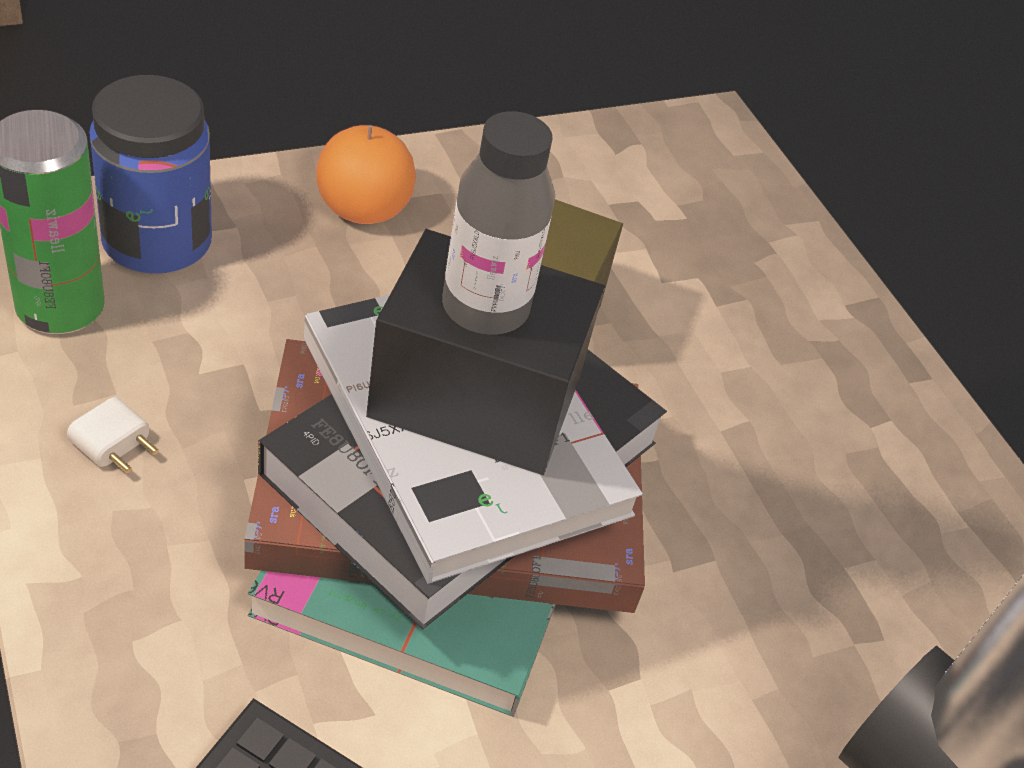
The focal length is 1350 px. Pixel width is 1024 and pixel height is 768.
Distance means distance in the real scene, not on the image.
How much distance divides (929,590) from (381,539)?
33.6cm

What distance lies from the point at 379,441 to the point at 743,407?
0.28m

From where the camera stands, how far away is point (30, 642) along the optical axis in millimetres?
684

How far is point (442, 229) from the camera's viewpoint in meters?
0.94

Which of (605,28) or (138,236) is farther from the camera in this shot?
(605,28)

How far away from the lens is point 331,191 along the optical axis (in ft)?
2.92

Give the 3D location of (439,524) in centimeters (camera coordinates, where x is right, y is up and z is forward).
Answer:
(-3.5, -6.8, 65.1)

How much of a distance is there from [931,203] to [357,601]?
1823 millimetres

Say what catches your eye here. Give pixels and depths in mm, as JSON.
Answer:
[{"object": "plug", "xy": [110, 433], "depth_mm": 757}, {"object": "jar", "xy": [152, 173], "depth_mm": 798}]

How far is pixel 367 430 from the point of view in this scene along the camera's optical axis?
0.68m

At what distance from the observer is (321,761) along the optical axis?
25.45 inches

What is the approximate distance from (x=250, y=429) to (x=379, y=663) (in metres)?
0.17

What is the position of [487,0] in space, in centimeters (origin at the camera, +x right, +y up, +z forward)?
(-4.5, 71.1, 250.1)

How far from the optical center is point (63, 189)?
739 mm

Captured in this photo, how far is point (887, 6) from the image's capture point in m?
2.70

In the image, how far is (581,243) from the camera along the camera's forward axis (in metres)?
0.83

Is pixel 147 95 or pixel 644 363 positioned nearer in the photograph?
pixel 147 95
